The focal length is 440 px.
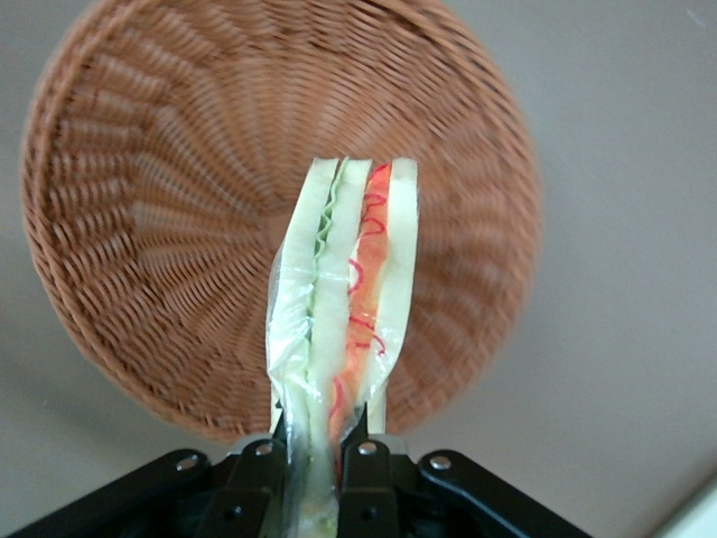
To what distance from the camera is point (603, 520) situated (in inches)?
14.10

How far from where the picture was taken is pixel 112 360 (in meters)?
0.272

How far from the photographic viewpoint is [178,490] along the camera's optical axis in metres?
0.101

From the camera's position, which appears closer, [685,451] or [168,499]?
[168,499]

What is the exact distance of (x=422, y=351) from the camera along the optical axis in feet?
0.952

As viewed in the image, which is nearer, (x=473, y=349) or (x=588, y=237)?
(x=473, y=349)

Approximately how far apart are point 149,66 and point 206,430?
0.736ft

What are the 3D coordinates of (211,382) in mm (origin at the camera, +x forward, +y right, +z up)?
(301, -104, -75)

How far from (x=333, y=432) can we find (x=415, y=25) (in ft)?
0.650

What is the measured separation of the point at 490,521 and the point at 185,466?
0.239 feet

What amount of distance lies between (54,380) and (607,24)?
18.28 inches

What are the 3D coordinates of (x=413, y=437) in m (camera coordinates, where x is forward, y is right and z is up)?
(0.344, 0.042, -0.129)

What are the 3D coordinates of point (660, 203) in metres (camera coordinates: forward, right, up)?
(0.282, 0.196, 0.047)

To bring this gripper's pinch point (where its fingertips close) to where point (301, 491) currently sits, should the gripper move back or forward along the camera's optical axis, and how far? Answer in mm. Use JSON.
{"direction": "back", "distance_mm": 39}

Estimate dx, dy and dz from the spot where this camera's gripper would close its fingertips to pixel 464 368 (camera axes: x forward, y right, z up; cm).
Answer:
(10.5, 7.6, -0.5)

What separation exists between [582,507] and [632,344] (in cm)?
14.8

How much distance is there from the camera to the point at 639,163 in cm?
27.6

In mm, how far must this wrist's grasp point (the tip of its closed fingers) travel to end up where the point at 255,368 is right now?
164

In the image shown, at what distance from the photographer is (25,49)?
27.6 centimetres

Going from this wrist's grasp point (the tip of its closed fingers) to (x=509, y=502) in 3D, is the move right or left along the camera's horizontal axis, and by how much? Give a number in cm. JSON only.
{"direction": "right", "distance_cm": 4.4}

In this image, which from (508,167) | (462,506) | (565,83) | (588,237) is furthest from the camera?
(588,237)

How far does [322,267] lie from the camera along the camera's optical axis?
14.2 centimetres

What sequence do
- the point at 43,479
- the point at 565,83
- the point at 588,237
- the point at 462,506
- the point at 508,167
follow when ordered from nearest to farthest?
the point at 462,506 < the point at 508,167 < the point at 565,83 < the point at 588,237 < the point at 43,479

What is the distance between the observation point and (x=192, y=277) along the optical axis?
296 mm

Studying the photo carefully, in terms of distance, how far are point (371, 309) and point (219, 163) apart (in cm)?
18.5

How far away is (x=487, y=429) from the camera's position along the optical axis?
338 mm

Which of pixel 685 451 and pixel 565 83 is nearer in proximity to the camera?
pixel 565 83
